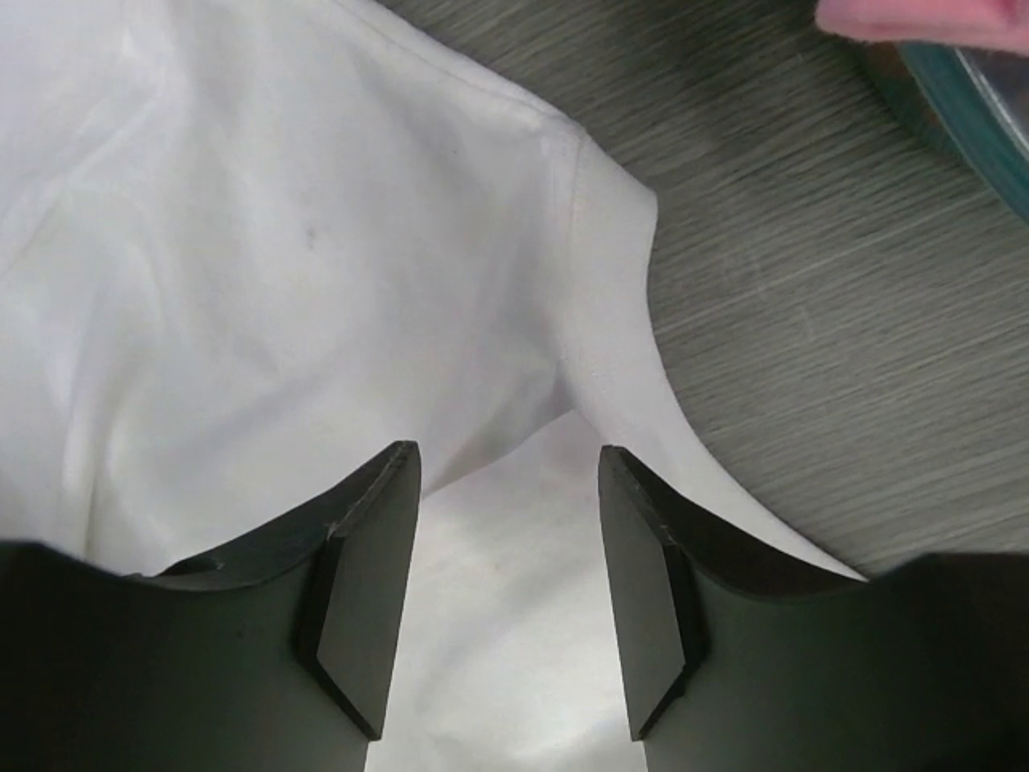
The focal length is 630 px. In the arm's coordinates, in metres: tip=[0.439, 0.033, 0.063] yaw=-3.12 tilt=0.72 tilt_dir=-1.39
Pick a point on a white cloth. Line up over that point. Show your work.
White cloth: at (301, 242)
Where the gripper would land: (529, 418)
Offset right in the picture ≈ -0.069 m
Offset up in the picture ≈ 0.053 m
Picture right, in the arm's axes = (cos(yaw), sin(yaw)) = (cos(-3.12), sin(-3.12)) = (-1.000, -0.022)
Picture up, in the arm's axes = (-sin(yaw), cos(yaw)) = (0.022, -1.000)
Move = offset right × picture right + offset up × picture up = -0.069 × (-1.000, -0.022) + 0.053 × (0.022, -1.000) = (0.070, -0.051) m
Goal = tip + move = (0.439, 0.033) + (0.070, -0.051) = (0.509, -0.018) m
Distance to move = √(0.070² + (-0.051)²) = 0.087 m
Lined up to begin with (within 0.02 m)? 0.087 ≥ 0.02, so no
